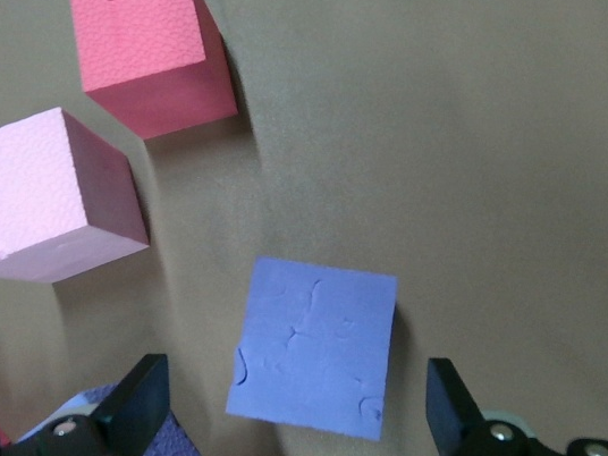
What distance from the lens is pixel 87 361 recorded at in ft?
0.795

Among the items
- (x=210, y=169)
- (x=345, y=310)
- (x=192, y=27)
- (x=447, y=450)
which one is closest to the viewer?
(x=447, y=450)

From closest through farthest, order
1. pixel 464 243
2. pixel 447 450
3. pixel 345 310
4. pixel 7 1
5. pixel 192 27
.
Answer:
pixel 447 450 < pixel 345 310 < pixel 192 27 < pixel 464 243 < pixel 7 1

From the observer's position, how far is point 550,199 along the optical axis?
0.757 feet

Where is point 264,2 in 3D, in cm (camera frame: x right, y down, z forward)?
(-2.5, -14.2, 27.4)

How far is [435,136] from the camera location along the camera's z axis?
24.5cm

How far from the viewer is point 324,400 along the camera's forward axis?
169 mm

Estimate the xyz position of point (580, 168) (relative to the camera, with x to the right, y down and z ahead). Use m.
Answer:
(0.152, -0.033, 0.232)

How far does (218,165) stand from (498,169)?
158mm

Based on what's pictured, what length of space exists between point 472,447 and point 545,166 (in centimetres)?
18.5

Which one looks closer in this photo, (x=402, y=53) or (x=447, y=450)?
(x=447, y=450)

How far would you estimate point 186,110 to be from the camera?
0.243 meters

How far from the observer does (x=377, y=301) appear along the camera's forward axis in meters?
0.174

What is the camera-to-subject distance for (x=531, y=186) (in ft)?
0.765

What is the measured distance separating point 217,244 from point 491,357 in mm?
156

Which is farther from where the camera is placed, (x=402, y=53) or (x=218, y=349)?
(x=402, y=53)

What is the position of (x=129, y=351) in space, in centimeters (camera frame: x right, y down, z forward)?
(-9.3, 6.6, 24.1)

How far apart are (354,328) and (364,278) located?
2.0 cm

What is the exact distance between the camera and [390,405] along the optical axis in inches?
8.70

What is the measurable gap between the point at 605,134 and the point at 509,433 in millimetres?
204

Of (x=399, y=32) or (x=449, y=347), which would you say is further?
(x=399, y=32)

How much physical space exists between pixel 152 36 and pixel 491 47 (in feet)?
0.619

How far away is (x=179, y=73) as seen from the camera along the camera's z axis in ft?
0.686
